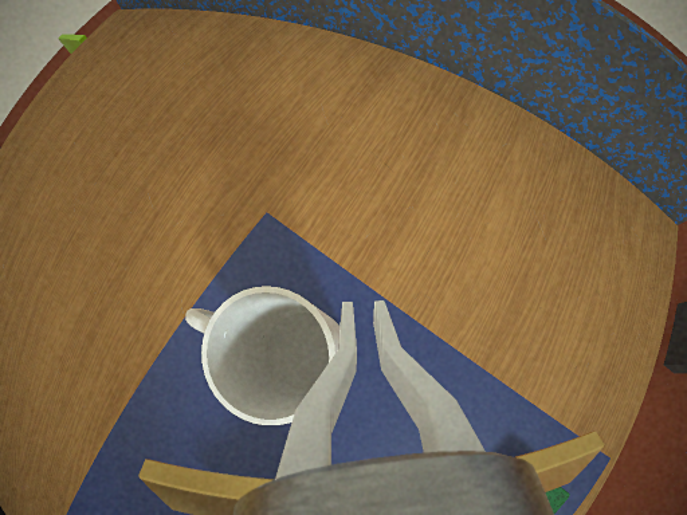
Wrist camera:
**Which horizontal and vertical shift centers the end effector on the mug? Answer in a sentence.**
To aim the arm at the mug, jog it 68 mm to the left and 92 mm down.

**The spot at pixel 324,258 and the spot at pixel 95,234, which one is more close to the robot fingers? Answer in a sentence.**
Of the spot at pixel 95,234 and the spot at pixel 324,258, the fingertips are closer to the spot at pixel 324,258.

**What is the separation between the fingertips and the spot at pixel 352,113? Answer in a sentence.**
The Euclidean distance from the gripper fingertips to the spot at pixel 352,113 is 246 mm.

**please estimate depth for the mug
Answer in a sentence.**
From where the picture was taken, the mug is about 238 mm away.

